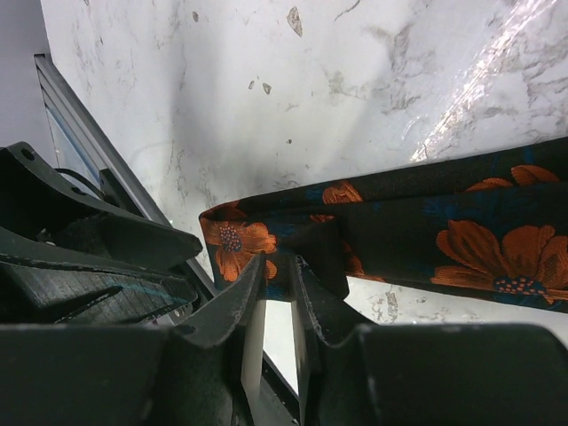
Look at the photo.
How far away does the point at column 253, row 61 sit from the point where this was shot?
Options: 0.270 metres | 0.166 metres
0.166 metres
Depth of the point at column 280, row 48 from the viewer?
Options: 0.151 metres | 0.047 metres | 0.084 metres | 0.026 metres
0.151 metres
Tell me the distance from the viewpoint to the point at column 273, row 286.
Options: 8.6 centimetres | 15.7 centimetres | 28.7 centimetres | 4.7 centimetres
15.7 centimetres
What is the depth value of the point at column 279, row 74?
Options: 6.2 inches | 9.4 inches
6.2 inches
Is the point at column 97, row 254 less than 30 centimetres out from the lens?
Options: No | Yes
Yes
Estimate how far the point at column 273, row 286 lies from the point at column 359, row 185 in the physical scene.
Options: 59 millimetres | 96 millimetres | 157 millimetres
59 millimetres
